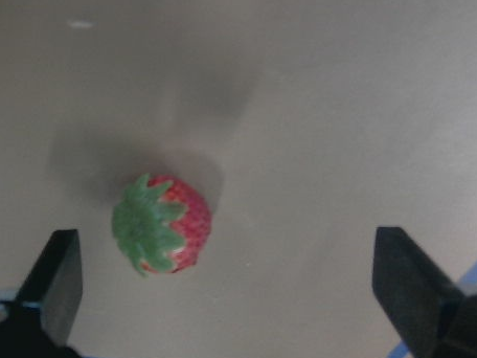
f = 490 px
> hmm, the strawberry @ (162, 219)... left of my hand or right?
left
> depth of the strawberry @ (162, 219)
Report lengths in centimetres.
14.9
